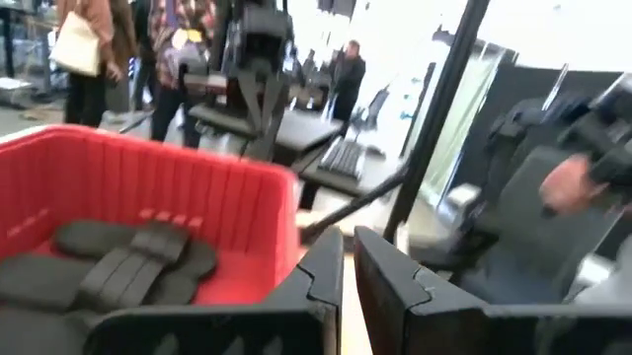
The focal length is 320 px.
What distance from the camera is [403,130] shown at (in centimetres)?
451.1

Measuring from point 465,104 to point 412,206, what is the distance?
11.358 ft

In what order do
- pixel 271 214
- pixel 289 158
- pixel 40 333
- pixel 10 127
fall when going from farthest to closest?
pixel 10 127 > pixel 289 158 > pixel 271 214 > pixel 40 333

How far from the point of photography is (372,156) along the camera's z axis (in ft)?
4.88

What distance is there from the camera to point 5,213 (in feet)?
1.49

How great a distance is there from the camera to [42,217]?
0.53m

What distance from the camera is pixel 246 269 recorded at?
61.8cm

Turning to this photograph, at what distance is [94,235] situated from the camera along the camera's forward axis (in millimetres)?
543

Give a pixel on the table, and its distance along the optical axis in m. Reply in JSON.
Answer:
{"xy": [304, 131], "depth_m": 1.277}

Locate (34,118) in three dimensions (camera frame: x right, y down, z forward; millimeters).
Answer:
(-2724, -593, 3028)

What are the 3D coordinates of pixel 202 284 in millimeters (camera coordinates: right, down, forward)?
(-200, 180, 551)

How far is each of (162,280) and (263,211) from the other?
0.21m

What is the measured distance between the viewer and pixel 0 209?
446 mm

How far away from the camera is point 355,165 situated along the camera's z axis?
1.20 meters

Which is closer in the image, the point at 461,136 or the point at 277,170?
the point at 277,170

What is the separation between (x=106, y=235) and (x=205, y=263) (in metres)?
0.18

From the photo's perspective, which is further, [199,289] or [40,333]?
[199,289]
